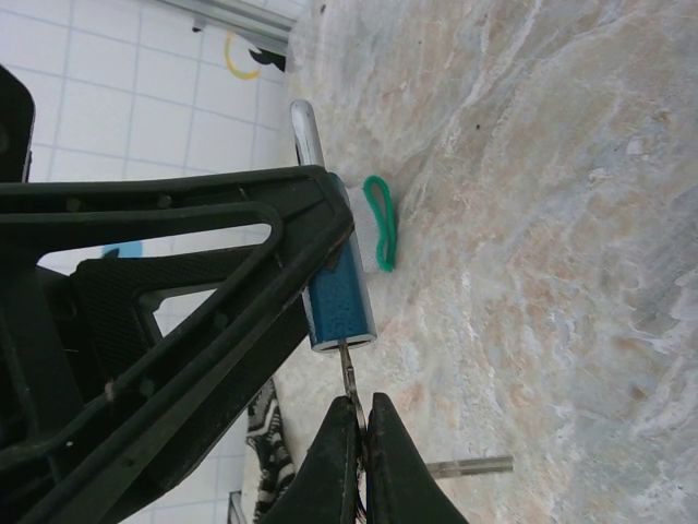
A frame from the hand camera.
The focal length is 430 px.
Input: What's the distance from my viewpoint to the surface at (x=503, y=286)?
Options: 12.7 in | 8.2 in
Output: 8.2 in
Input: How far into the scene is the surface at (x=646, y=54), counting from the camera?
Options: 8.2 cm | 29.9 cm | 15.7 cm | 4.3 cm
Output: 15.7 cm
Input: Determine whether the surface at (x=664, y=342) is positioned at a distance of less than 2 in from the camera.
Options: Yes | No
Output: No
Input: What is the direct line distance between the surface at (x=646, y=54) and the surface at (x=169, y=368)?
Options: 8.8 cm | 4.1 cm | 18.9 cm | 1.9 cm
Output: 18.9 cm
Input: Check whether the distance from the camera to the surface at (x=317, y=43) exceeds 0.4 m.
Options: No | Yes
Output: Yes
